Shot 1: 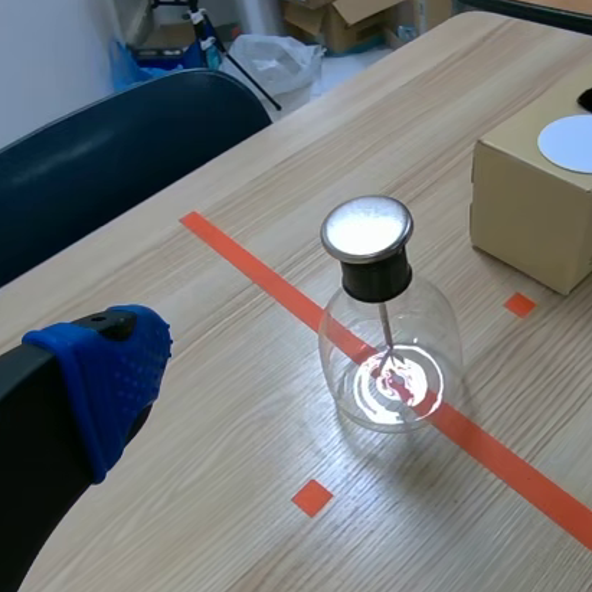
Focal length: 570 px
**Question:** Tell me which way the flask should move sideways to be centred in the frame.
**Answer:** Left

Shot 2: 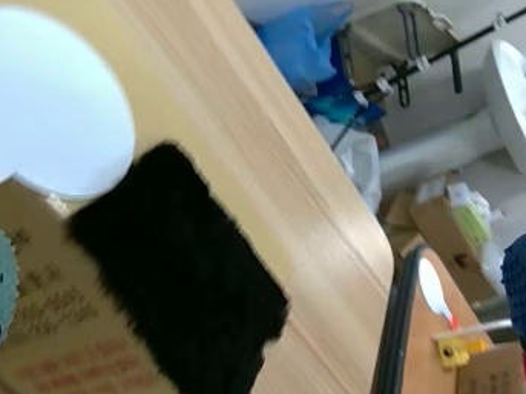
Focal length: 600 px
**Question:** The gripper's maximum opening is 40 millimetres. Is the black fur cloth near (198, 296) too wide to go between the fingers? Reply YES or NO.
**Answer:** YES

